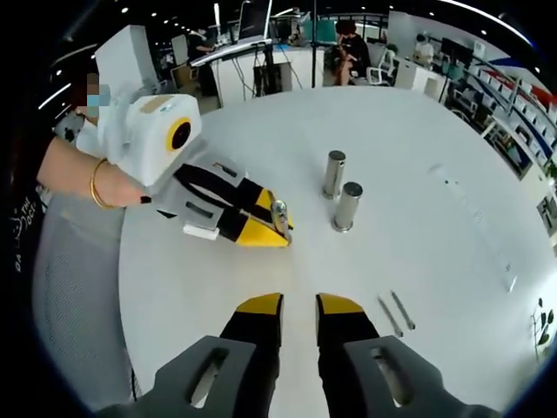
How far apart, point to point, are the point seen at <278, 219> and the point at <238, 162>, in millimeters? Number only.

183

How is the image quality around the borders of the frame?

Dark and distorted by the wide-angle lens.

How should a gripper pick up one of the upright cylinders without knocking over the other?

Approach from the open side and grip gently.

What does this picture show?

A wide-angle view of a white table in an office-like room, where a person's hand-held gripper with yellow-tipped fingers holds a small metal part near two metal cylinders and two thin metal pieces.

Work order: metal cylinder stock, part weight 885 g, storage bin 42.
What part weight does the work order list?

885 g

